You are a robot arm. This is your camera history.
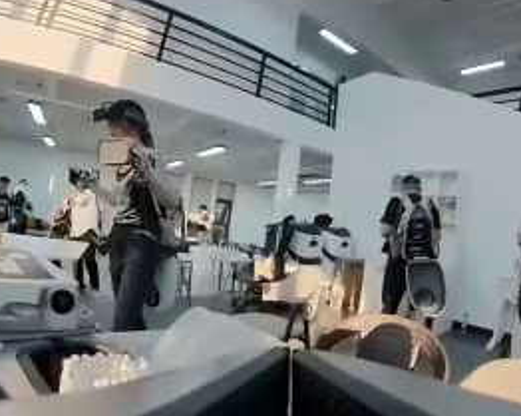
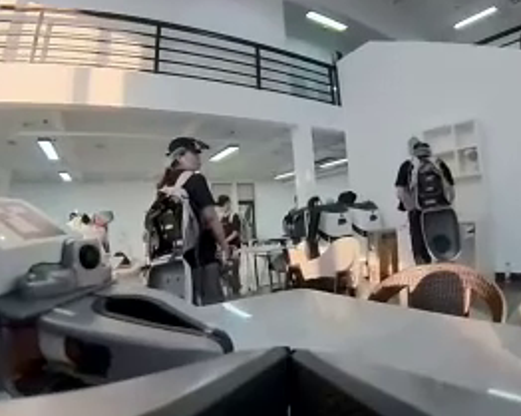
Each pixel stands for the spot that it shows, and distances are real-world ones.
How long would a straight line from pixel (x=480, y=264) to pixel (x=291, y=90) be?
373 cm.
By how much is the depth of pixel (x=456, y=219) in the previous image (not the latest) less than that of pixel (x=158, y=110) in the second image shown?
53 cm.
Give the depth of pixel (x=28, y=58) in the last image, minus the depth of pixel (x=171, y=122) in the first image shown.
-209 cm.
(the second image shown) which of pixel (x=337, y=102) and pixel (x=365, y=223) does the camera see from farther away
Pixel (x=337, y=102).
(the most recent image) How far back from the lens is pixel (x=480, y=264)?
256 cm.
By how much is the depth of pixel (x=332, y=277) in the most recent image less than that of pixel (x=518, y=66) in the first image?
339 cm.
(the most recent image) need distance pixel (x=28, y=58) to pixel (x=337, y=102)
449 cm.
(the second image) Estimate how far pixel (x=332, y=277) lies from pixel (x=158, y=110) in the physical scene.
282 cm.
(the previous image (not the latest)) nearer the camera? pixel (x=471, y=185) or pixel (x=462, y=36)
Pixel (x=471, y=185).
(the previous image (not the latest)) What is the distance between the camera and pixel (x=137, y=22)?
332 cm.
